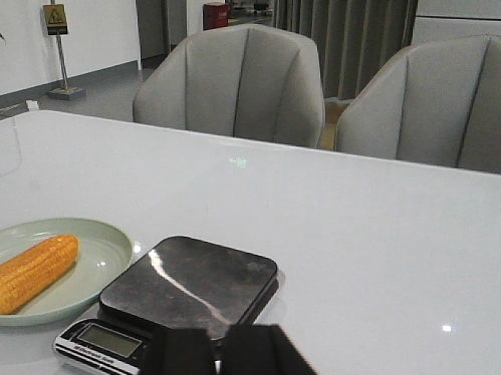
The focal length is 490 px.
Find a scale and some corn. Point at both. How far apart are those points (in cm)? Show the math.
Scale: pixel (190, 283), depth ~ 47.2 cm
Corn: pixel (15, 281), depth ~ 48.0 cm
Offset in the image plane ~ 16.9 cm
Depth offset = 48.0 - 47.2 = 0.8 cm
Total distance = sqrt(offset in the image plane**2 + depth offset**2) = sqrt(16.9**2 + 0.8**2) = 16.9 cm
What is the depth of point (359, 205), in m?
0.704
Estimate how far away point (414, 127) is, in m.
1.081
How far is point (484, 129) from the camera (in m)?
1.028
